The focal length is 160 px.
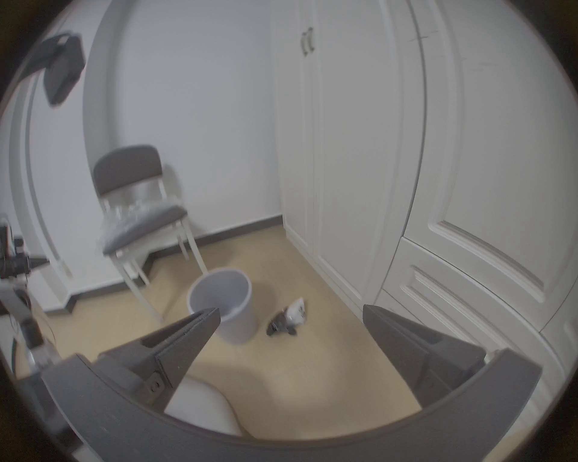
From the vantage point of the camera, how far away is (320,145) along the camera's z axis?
0.51 metres

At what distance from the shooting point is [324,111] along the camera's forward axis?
1.408 ft

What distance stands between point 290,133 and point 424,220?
26.26 inches

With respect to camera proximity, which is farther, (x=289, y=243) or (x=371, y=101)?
(x=289, y=243)

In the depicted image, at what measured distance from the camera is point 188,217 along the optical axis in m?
0.99

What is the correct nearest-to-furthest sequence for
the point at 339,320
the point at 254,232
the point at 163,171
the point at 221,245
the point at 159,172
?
the point at 339,320, the point at 159,172, the point at 163,171, the point at 221,245, the point at 254,232

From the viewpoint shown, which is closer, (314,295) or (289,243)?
(314,295)

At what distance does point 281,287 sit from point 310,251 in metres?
0.24

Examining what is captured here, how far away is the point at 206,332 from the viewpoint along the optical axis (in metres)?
0.07

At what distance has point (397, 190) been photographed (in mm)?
304

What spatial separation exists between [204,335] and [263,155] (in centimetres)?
114.9

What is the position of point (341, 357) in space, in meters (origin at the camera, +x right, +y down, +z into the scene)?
(0.193, 0.460, 0.456)

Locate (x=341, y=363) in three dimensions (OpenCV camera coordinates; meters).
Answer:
(0.191, 0.473, 0.435)

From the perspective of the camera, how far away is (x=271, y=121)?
3.085ft

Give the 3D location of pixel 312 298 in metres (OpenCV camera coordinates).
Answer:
(0.113, 0.318, 0.704)

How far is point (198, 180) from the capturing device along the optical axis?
0.92 m

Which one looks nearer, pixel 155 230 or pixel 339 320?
pixel 155 230

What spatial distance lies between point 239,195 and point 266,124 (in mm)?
546

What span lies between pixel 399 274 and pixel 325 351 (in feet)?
1.30

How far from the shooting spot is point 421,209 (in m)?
0.26

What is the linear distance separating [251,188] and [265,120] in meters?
0.50

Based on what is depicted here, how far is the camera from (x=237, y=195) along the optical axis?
1.09m

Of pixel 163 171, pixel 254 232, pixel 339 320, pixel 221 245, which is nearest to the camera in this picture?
pixel 339 320
